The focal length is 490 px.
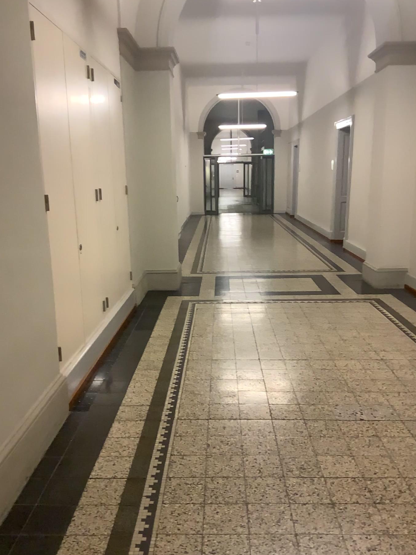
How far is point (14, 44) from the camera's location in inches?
97.3

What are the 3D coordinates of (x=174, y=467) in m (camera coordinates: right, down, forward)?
(-0.18, 1.01, 2.62)

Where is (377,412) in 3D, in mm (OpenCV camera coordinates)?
(1088, 863, 3164)

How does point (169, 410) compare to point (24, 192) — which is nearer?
point (24, 192)

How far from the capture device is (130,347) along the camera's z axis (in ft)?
14.7

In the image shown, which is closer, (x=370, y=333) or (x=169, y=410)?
(x=169, y=410)

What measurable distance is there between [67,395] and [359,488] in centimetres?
188

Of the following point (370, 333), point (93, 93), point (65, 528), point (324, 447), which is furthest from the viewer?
point (370, 333)

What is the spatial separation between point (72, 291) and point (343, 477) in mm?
2177

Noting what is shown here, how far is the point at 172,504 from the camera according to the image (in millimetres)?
2332

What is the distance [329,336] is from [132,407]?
2.14m

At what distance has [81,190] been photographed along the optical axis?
3759 mm

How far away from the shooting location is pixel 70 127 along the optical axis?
3506 millimetres

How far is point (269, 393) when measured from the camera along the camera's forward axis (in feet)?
11.4

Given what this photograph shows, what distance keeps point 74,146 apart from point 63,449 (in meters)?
2.11

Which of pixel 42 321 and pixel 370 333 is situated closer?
pixel 42 321

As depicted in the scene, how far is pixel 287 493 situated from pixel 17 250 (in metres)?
1.81

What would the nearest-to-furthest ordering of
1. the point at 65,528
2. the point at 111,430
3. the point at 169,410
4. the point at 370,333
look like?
1. the point at 65,528
2. the point at 111,430
3. the point at 169,410
4. the point at 370,333

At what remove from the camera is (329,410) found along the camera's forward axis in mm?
3213

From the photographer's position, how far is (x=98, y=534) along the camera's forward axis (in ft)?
7.05

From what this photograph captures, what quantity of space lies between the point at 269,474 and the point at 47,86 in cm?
263

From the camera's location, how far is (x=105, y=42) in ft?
14.8

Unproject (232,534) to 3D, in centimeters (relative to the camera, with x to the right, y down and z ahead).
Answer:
(10, 111, 214)
